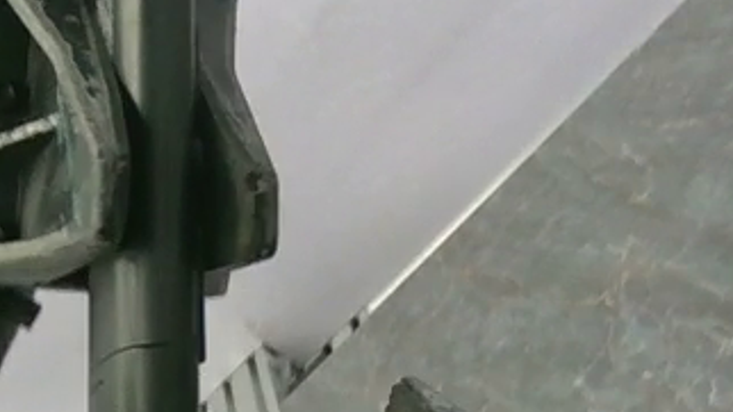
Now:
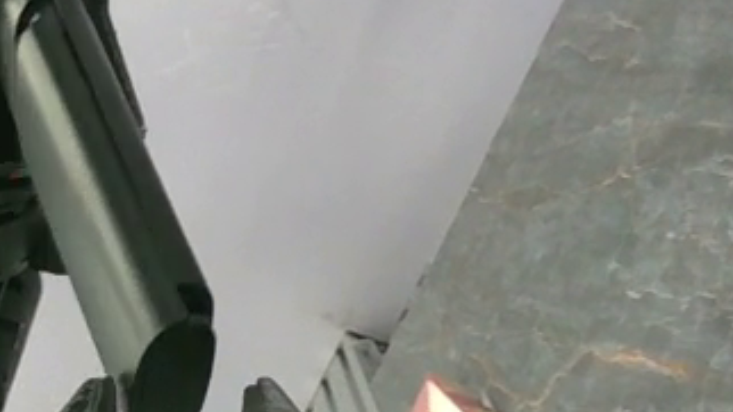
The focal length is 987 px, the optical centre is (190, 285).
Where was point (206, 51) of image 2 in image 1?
hidden
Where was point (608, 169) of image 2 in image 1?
[593, 290]
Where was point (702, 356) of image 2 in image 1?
out of view
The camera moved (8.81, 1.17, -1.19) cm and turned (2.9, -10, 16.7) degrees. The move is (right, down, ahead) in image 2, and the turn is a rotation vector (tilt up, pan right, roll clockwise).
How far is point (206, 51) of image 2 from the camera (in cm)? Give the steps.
Match in image 1: hidden, so can't triangulate
Depth by eye: about 70.6 cm
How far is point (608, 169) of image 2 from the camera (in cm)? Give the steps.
Match in image 1: (593, 290)
Lens distortion: small
Without the rotation = (593, 290) rotated by (-2.9, 10, -16.7) degrees = (798, 189)
Disparity in x = 798 - 608 = 190 px
Pixels from centre = 798 - 190 = 608 px
Depth = (focal length * move right - pixels from centre * move ahead) / disparity = (987 * 8.81 - 608 * (-1.19)) / 190 = (8695.47 - (-723.52)) / 190 = 9418.99 / 190 = 49.6 cm
